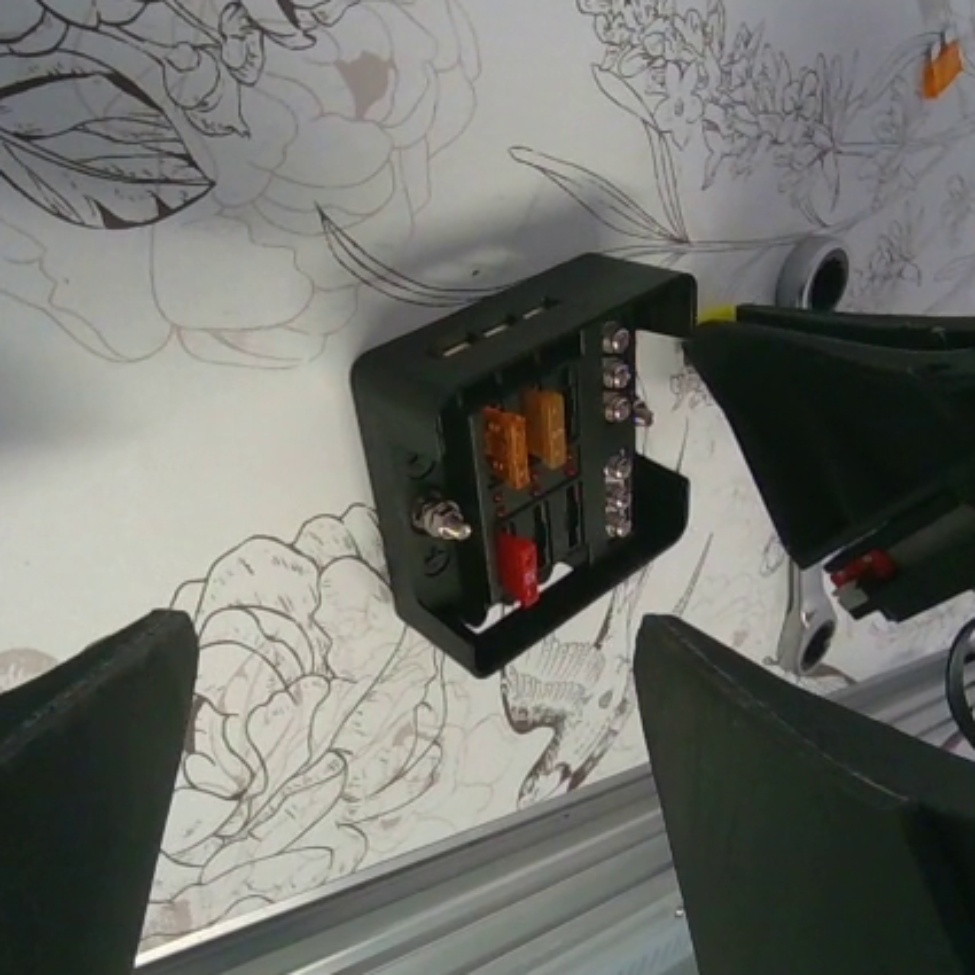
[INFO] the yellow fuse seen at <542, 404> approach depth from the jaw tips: 7 cm
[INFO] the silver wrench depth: 43 cm
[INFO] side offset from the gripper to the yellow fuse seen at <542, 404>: 3 cm right
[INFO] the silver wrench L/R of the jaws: right
